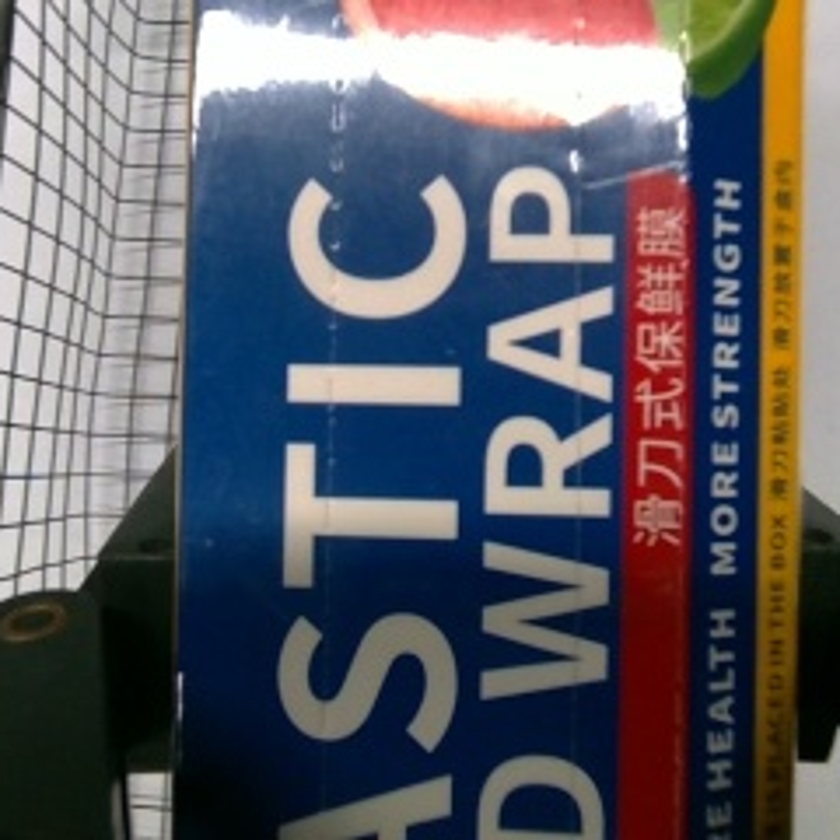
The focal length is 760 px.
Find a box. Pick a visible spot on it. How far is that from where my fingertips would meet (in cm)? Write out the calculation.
Where the fingertips would meet: at (447, 464), depth ≈ 11.2 cm
Box: at (488, 540), depth ≈ 6.6 cm
Forward = object depth - fingertip depth = 6.6 - 11.2 = -4.6 cm
Right of the fingertips ≈ 0.0 cm
Down from the fingertips ≈ 0.4 cm
Total distance = sqrt(forward^2 + right^2 + down^2) = sqrt((-4.6)^2 + 0.0^2 + 0.4^2) = 4.6 cm
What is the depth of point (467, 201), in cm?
6.5
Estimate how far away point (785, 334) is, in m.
0.064
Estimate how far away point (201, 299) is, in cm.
6.6
